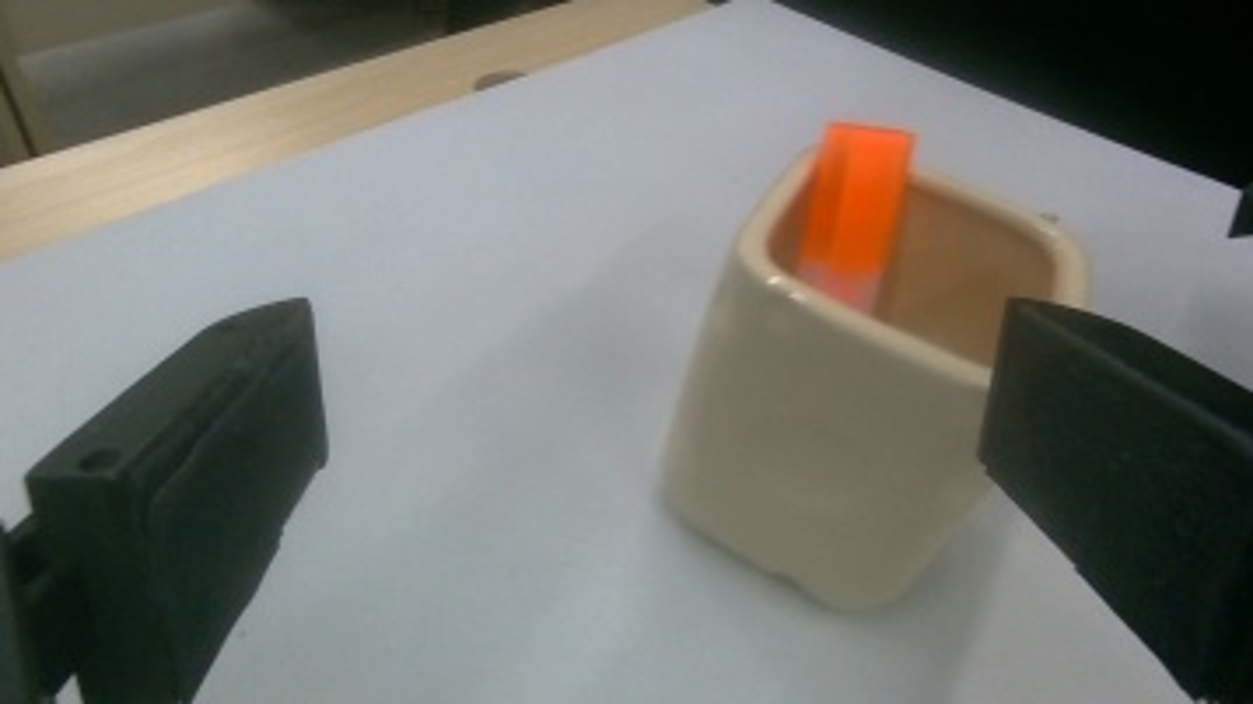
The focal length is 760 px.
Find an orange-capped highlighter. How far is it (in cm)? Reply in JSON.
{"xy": [859, 176], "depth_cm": 20.6}
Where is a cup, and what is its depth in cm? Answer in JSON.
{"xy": [824, 471], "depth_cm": 19.4}
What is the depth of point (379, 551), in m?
0.227
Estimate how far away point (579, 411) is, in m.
0.276
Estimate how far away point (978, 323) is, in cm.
22.8
